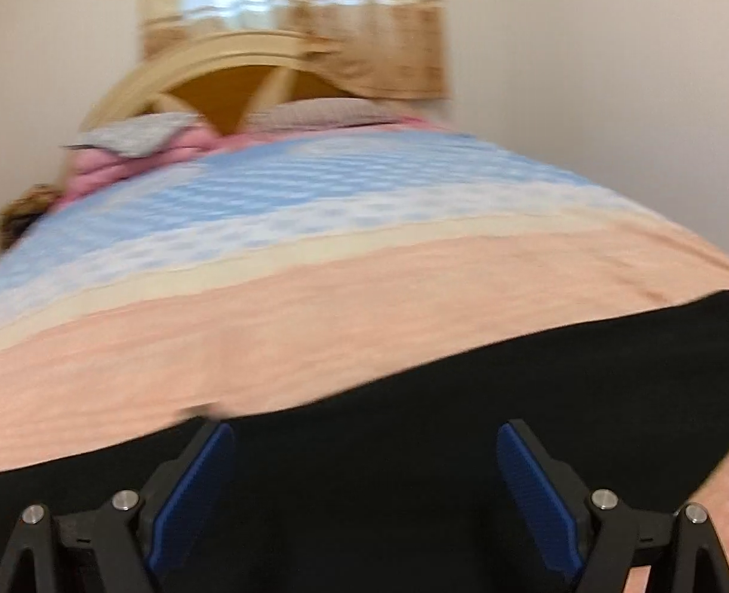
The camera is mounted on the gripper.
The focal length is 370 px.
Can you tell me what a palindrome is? A palindrome is a word or phrase that reads the same forwards and backwards, such as 'level'.
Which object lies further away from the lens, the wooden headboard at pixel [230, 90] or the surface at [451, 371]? wooden headboard at pixel [230, 90]
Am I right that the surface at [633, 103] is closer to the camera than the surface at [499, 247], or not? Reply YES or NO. NO
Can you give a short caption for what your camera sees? Black fabric on a pastel-covered bed
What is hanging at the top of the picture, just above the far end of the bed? It's a curtain with tan and cream colouring.
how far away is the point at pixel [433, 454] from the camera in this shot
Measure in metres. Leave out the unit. 0.163
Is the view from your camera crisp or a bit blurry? A bit blurry
